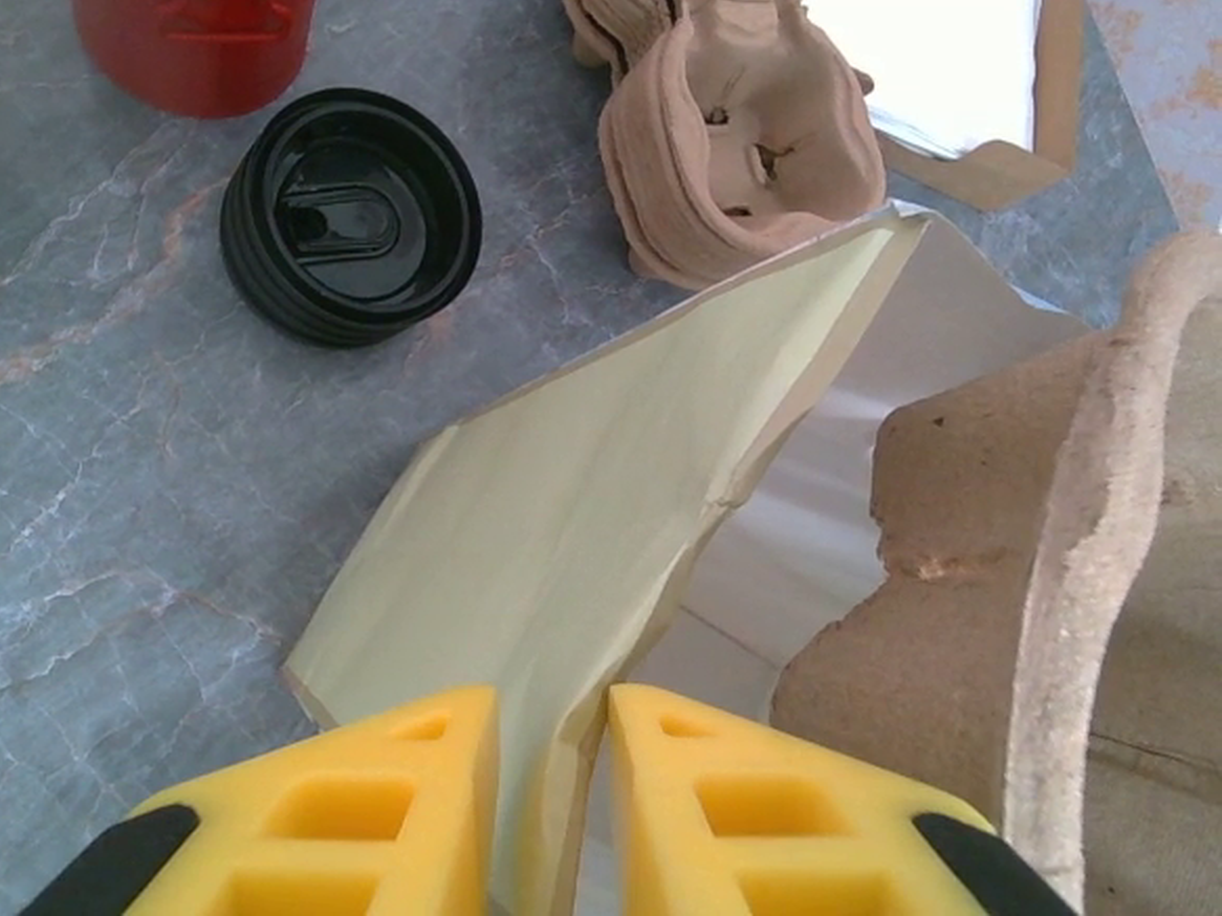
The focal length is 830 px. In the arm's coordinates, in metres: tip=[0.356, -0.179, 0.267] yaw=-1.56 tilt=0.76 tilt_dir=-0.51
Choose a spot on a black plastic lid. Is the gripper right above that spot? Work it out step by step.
Black plastic lid: at (353, 208)
Going straight down, the gripper lands at: (284, 621)
Error right in the picture ≈ 0.014 m
Error up in the picture ≈ 0.155 m
Picture right, in the arm's axes = (cos(yaw), sin(yaw)) = (cos(-1.56), sin(-1.56)) = (0.011, -1.000)
Picture up, in the arm's axes = (-sin(yaw), cos(yaw)) = (1.000, 0.011)
Move = error right · picture right + error up · picture up = 0.014 · (0.011, -1.000) + 0.155 · (1.000, 0.011) = (0.155, -0.012) m
New position = tip + move = (0.356, -0.179) + (0.155, -0.012) = (0.511, -0.191) m
Distance to move = √(0.155² + (-0.012)²) = 0.155 m
Lined up (within 0.02 m)? 0.155 ≥ 0.02, so no
